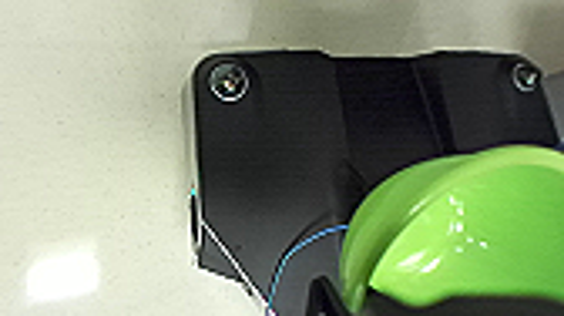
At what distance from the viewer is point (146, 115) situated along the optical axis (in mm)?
705

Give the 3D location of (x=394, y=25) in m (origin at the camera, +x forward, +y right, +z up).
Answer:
(0.869, 0.321, 0.379)

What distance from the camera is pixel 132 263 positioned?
67.1 cm

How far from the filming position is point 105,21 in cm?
71.1

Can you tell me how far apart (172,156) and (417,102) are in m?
0.53

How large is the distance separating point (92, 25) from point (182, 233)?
0.53 meters

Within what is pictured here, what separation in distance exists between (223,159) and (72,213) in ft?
1.50

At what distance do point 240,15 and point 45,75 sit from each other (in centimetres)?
46.8

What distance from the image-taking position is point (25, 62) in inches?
26.67

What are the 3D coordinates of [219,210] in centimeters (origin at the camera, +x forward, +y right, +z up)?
(41.3, -8.4, -7.0)

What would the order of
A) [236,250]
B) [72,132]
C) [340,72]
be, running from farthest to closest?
1. [72,132]
2. [340,72]
3. [236,250]

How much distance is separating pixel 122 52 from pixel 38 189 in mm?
356

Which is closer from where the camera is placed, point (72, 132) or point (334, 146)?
point (334, 146)

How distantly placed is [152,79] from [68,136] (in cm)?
22.2

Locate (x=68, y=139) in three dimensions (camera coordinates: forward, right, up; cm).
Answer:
(67.6, -47.2, 4.1)

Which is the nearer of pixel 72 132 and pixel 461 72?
pixel 461 72

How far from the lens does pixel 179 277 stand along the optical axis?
0.68 m

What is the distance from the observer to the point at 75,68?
69.2cm

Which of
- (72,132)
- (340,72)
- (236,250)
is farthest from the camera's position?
(72,132)

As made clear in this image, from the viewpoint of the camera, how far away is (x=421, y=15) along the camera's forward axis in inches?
35.14

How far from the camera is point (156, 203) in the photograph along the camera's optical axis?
2.261 feet

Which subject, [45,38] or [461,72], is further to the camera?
[45,38]

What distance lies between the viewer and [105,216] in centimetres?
67.1
